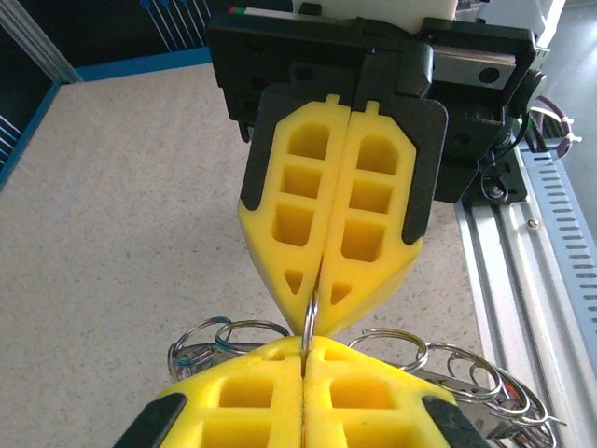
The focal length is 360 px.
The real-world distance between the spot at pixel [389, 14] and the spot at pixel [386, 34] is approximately 0.9 centimetres.
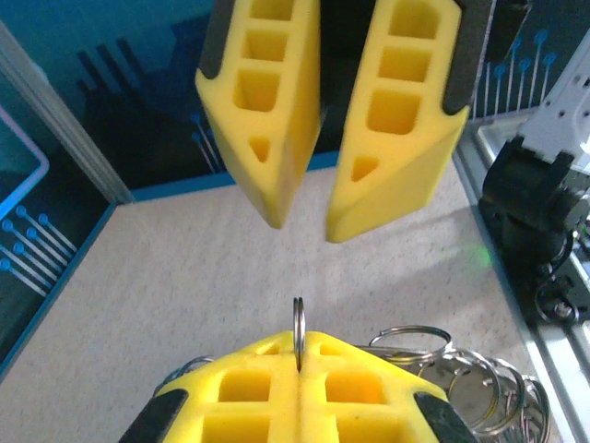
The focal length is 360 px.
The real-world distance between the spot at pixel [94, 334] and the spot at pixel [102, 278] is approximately 12.1 centimetres.
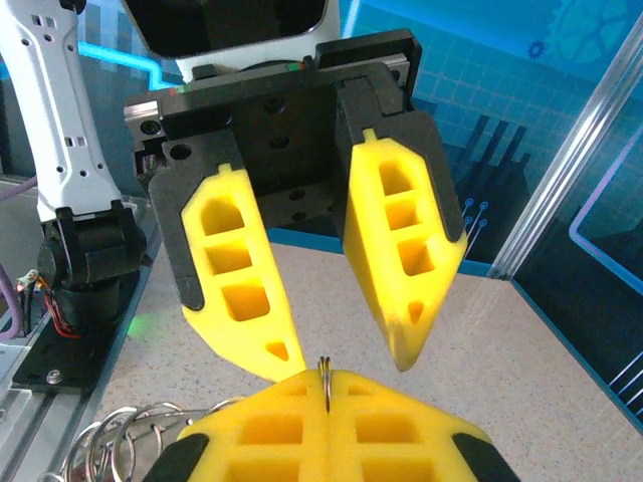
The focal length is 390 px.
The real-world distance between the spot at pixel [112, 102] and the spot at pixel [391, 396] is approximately 69.5 centimetres.
